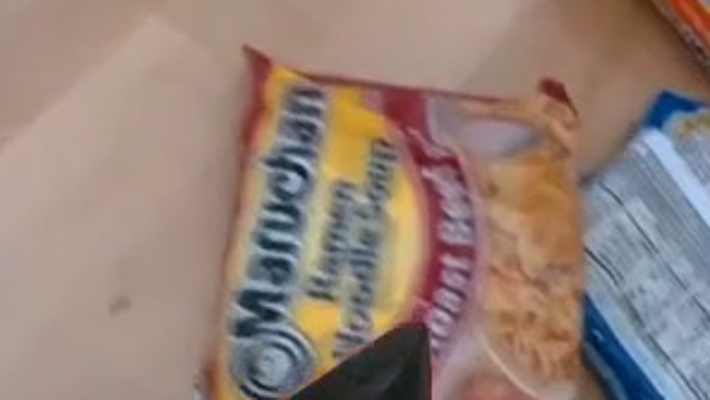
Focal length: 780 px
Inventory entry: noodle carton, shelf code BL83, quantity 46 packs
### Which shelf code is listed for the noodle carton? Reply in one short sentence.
The shelf code listed is BL83.

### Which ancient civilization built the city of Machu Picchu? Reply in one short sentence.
Machu Picchu was built by the Inca.

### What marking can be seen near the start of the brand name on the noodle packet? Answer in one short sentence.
There is a round swirl design near the start of the brand name.

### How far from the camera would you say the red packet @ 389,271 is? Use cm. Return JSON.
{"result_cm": 21.6}

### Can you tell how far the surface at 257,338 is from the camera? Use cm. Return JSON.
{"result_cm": 20.6}

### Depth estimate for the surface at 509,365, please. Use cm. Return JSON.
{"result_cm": 20.9}

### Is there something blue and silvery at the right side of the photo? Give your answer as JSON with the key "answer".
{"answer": "yes"}

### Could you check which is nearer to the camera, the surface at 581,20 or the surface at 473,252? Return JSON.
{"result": "surface at 473,252"}

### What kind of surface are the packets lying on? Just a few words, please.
A plain tan or beige surface

